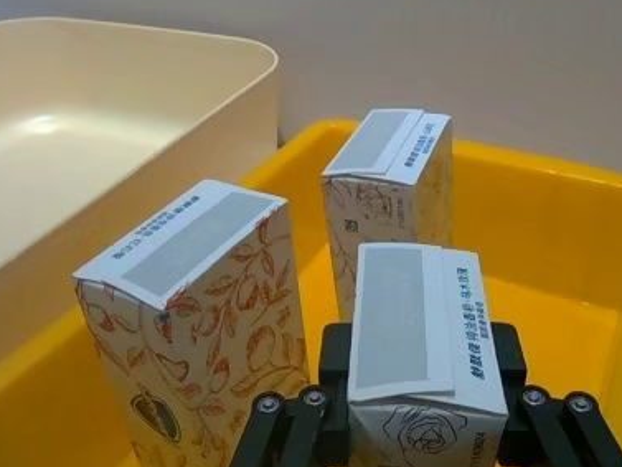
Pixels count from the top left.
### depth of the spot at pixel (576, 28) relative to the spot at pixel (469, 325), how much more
That's about 18.6 cm.

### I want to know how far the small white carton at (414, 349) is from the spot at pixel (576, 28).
Roughly 26.7 cm.

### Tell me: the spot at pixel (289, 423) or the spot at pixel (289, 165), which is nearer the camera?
Should be the spot at pixel (289, 423).

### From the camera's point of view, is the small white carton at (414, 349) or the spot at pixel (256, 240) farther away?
It would be the spot at pixel (256, 240).

